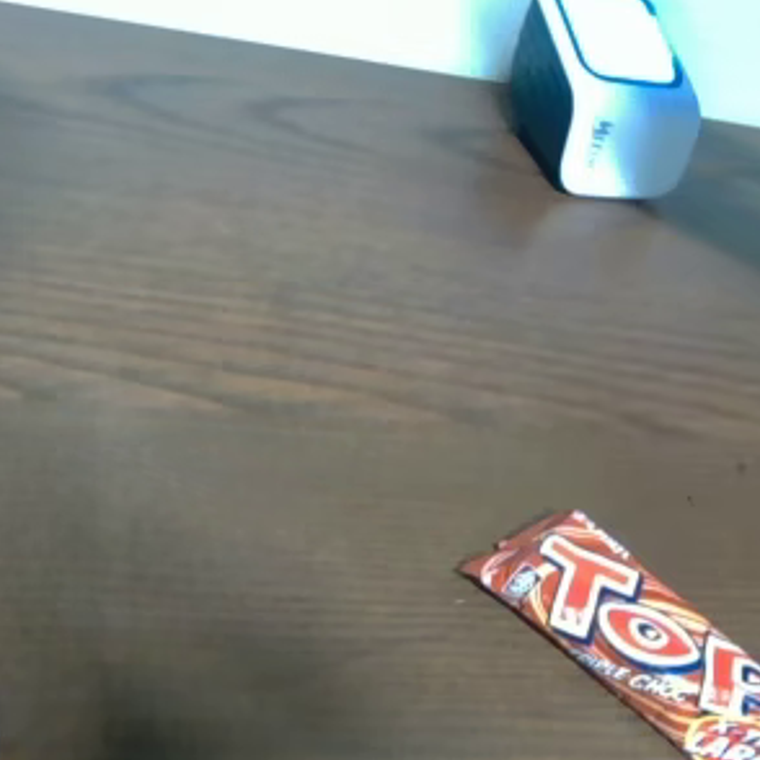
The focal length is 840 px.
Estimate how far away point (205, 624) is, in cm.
25.5
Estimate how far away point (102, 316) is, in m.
0.341
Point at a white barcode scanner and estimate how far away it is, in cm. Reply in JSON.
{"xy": [603, 96], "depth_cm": 46.4}
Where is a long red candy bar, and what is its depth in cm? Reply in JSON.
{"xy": [557, 572], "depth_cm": 28.3}
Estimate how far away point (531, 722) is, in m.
0.255
